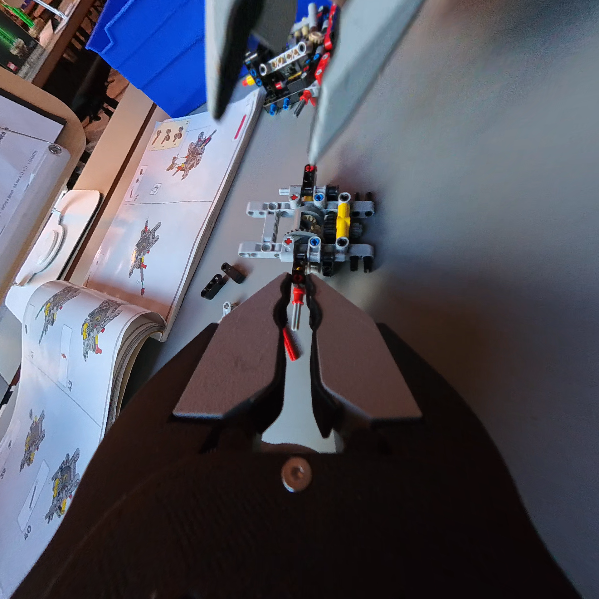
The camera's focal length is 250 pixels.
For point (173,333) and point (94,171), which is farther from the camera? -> point (94,171)
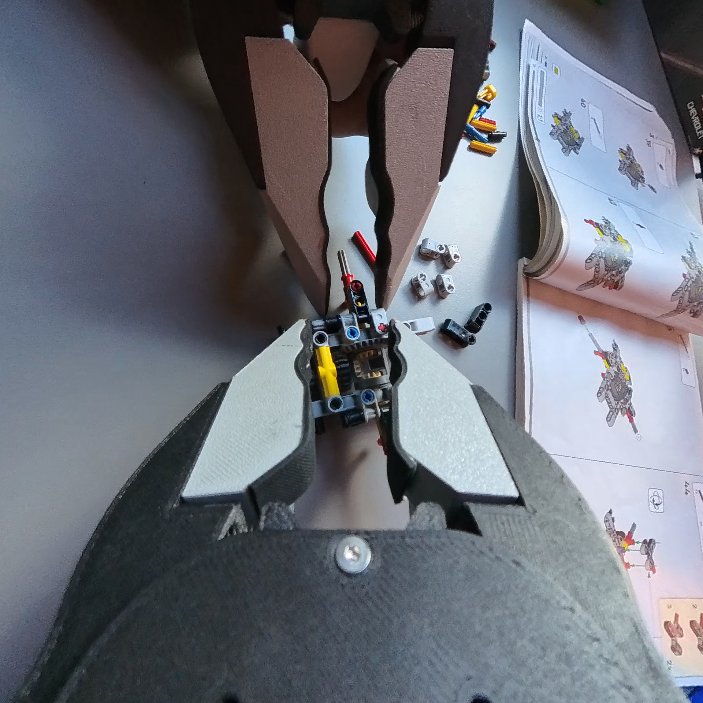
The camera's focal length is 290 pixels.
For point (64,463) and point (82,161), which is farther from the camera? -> point (82,161)
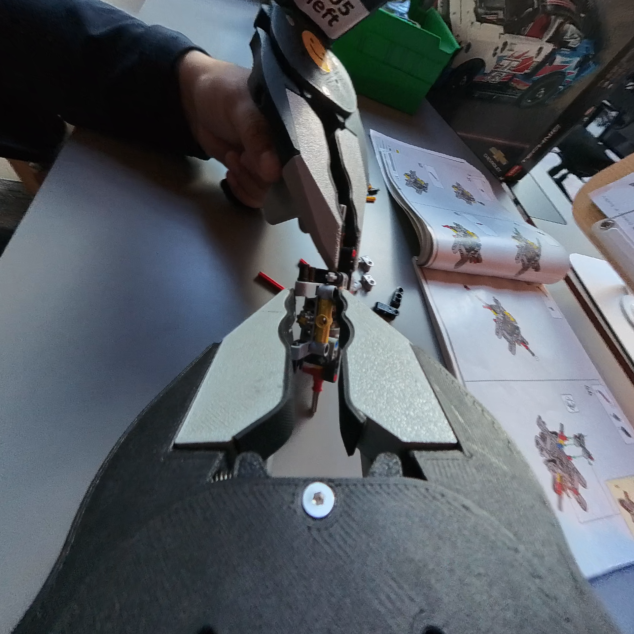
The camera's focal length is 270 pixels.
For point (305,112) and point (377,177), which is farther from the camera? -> point (377,177)
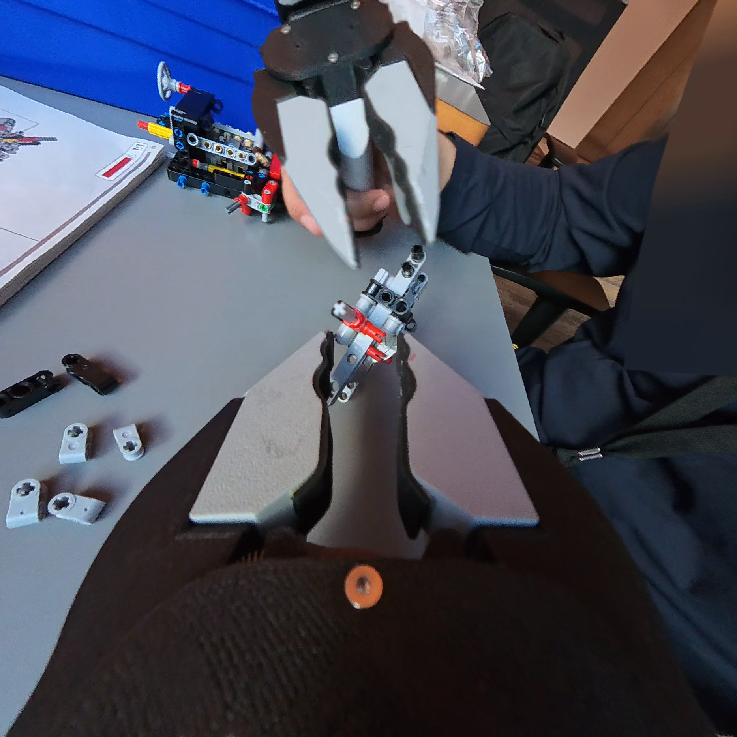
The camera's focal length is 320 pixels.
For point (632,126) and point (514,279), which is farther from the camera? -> point (632,126)
